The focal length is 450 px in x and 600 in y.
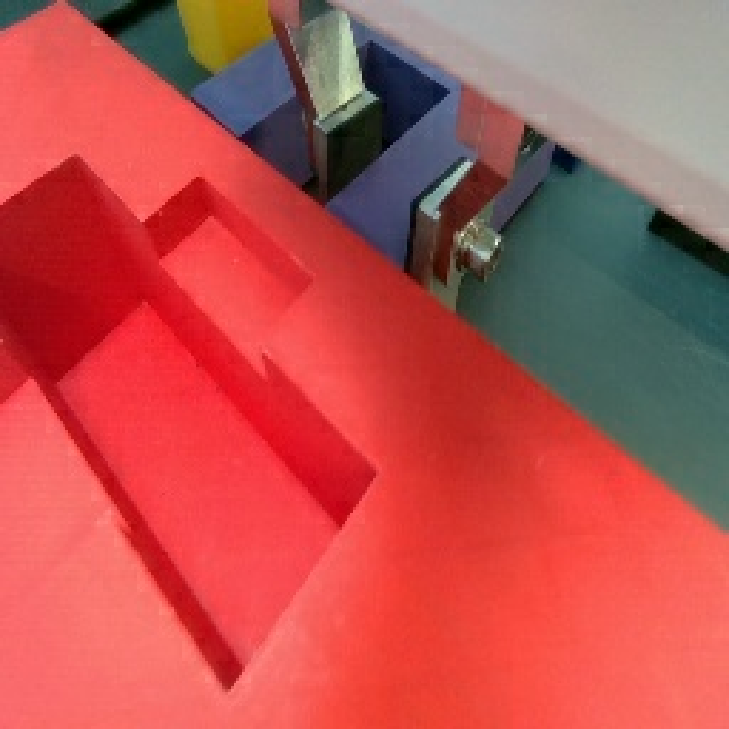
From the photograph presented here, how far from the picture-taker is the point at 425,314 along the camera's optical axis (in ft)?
0.297

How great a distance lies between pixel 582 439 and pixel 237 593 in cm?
8.5

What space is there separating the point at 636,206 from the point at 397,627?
176 millimetres

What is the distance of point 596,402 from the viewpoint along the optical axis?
142mm

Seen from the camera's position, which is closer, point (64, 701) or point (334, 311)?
point (64, 701)

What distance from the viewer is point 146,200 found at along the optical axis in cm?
10.8

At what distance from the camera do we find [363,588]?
6.8 centimetres

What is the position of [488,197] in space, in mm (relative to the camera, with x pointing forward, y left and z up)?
(108, -32, 31)

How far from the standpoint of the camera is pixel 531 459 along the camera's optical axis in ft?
0.251

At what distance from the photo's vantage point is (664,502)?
0.073 m

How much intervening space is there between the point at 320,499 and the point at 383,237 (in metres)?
0.062

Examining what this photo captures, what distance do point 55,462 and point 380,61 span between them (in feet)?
0.542

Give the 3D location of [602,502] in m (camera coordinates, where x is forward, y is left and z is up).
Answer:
(0.073, -0.041, -0.017)

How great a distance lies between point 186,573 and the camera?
0.116 metres

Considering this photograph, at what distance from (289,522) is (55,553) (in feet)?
0.180

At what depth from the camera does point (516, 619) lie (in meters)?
0.066

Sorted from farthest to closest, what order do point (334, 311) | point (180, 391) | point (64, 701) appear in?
point (180, 391), point (334, 311), point (64, 701)

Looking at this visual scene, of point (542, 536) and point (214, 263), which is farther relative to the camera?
point (214, 263)

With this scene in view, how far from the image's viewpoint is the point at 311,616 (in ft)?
0.220

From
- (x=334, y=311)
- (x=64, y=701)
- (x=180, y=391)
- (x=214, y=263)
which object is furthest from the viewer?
(x=180, y=391)

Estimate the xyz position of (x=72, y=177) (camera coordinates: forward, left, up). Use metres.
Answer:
(0.118, 0.076, 0.038)

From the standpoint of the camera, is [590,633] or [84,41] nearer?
[590,633]
